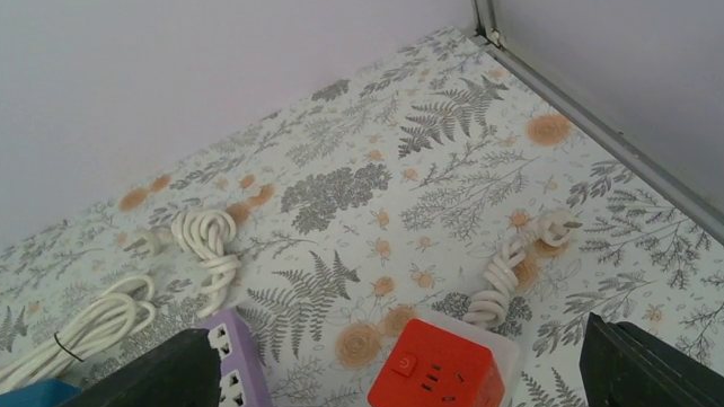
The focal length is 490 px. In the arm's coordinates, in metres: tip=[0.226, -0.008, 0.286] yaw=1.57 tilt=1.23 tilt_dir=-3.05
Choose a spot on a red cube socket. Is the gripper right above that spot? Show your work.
Red cube socket: at (435, 394)
Going straight down, the gripper lands: below the image
Offset right in the image ≈ -0.037 m
Offset up in the image ≈ 0.065 m
Image right, in the arm's axes = (cos(yaw), sin(yaw)) = (cos(1.57), sin(1.57)) = (0.001, 1.000)
Image up, in the arm's axes = (-sin(yaw), cos(yaw)) = (-1.000, 0.001)
Move = offset right × image right + offset up × image up = -0.037 × (0.001, 1.000) + 0.065 × (-1.000, 0.001) = (-0.065, -0.037) m
Goal = tip + move = (0.226, -0.008) + (-0.065, -0.037) = (0.161, -0.045) m
Distance to move = √((-0.065)² + (-0.037)²) = 0.075 m
Lined up (within 0.02 m)? 0.075 ≥ 0.02, so no
